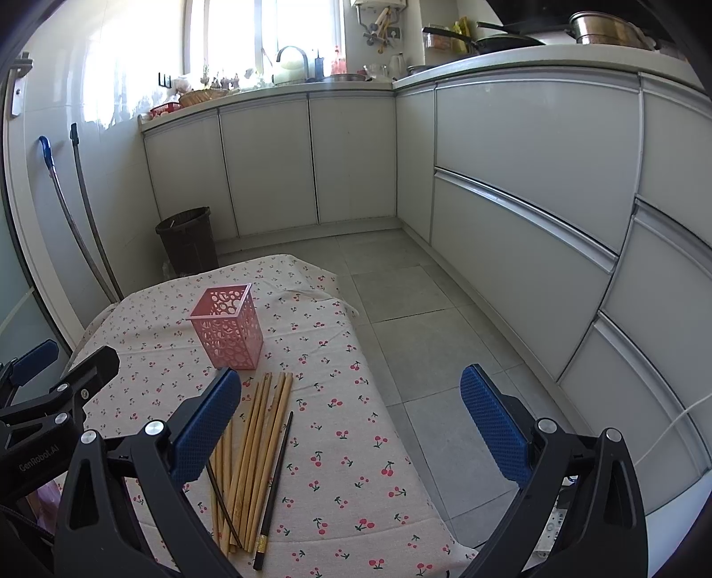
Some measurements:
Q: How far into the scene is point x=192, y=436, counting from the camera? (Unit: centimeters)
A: 6.6 centimeters
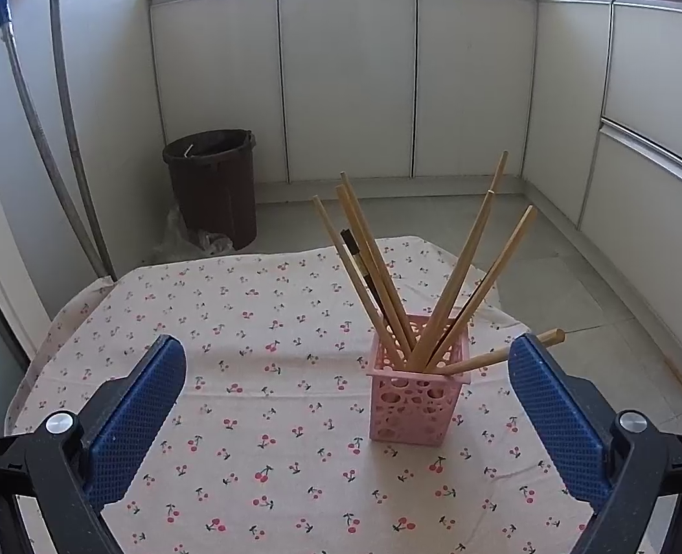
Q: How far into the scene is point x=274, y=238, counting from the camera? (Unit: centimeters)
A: 115.9 centimeters
